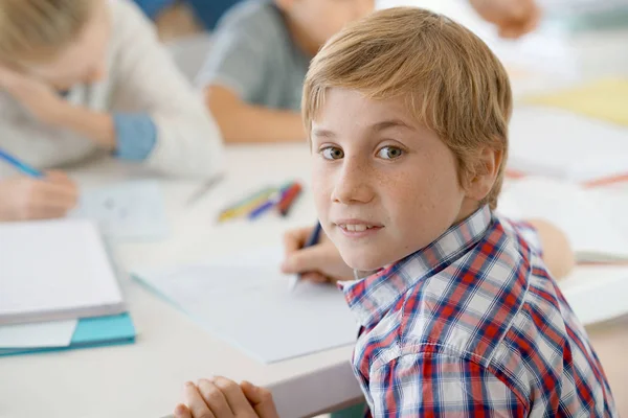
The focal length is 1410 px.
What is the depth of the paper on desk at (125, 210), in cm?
149.3
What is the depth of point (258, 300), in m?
1.226
